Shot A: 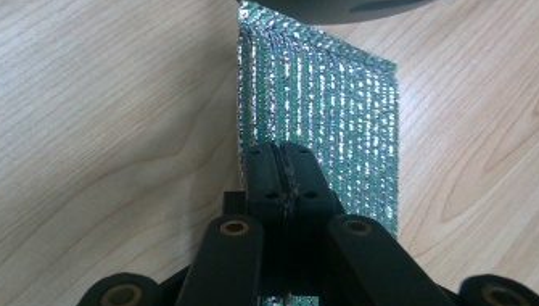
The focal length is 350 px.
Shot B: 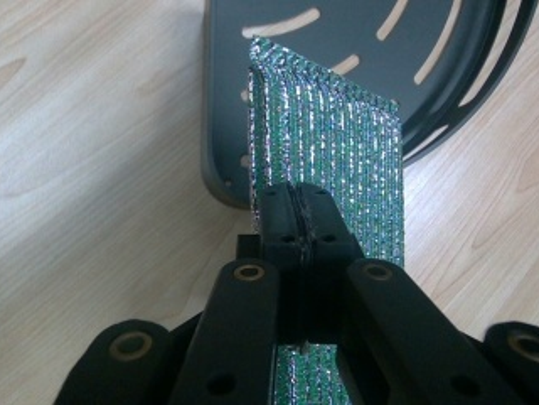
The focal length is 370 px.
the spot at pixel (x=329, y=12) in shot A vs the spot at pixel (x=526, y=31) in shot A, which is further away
the spot at pixel (x=526, y=31) in shot A

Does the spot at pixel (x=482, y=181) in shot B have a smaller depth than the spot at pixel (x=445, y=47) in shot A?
no

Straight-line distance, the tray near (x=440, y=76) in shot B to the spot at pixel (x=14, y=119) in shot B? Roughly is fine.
27 centimeters

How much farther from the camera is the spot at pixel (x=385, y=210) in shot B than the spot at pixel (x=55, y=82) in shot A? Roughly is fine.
6 centimeters

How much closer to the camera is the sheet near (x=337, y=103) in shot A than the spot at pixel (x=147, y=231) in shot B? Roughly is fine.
5 centimeters

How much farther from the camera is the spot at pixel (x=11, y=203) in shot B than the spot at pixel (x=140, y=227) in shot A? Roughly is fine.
5 centimeters

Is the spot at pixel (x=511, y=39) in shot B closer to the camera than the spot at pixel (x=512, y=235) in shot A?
no

